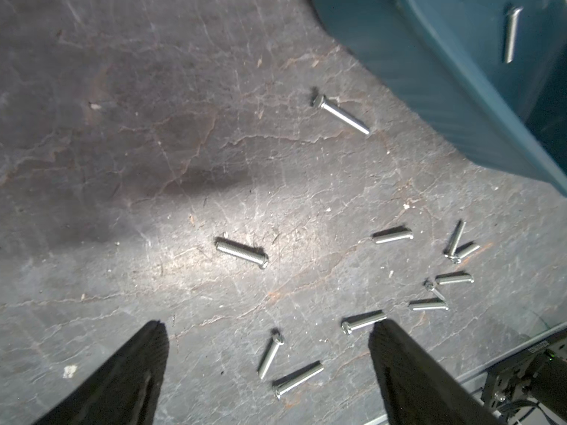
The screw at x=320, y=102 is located 4 in from the end effector's fingertips.
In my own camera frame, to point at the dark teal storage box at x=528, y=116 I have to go up.
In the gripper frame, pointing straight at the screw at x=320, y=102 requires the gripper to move up.
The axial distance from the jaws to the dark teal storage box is 6 in.
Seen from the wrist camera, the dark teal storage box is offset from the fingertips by 8 in to the right.
